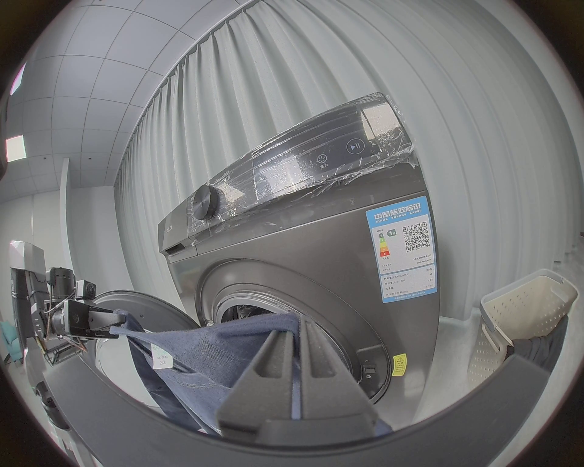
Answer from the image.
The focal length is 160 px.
### Does the spot at pixel (329,288) appear closer to the camera than the spot at pixel (403,148) in this picture? Return a boolean.
false

### Tell me the distance between the camera and the spot at pixel (279,92). Use inches. Answer in a sentence.
Relative to the camera, the spot at pixel (279,92) sits at a depth of 26.3 inches.

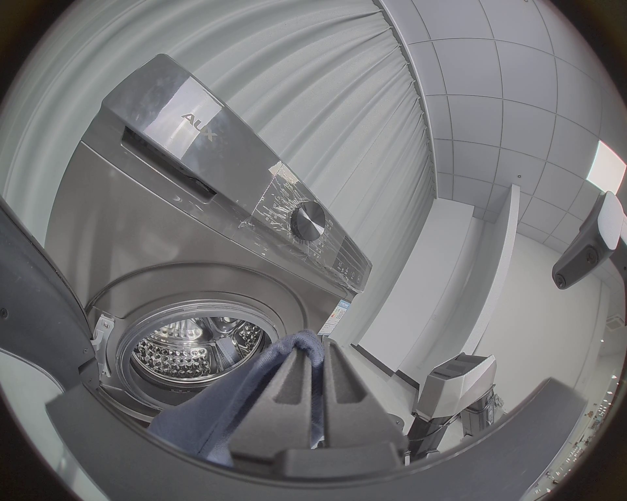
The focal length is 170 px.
### Does the drum at (189,350) appear closer to the camera than the spot at pixel (269,220) in this picture? Return a boolean.
false

### Tell me the distance between the camera and the spot at pixel (273,220). Use inches. Answer in a sentence.
Relative to the camera, the spot at pixel (273,220) sits at a depth of 8.6 inches.

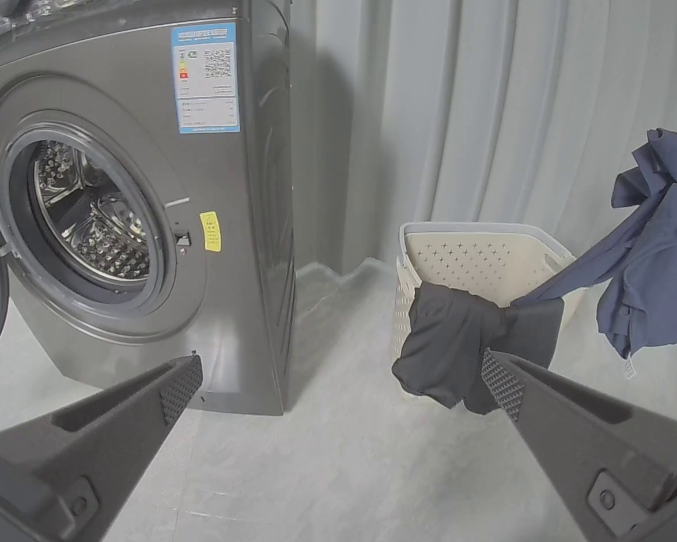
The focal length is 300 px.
### Does the spot at pixel (461,180) appear closer to the camera than the spot at pixel (220,194) in this picture? Return a boolean.
false

### Tell me the distance between the camera and the spot at pixel (358,368). Use inches. Answer in a sentence.
Relative to the camera, the spot at pixel (358,368) sits at a depth of 30.3 inches.

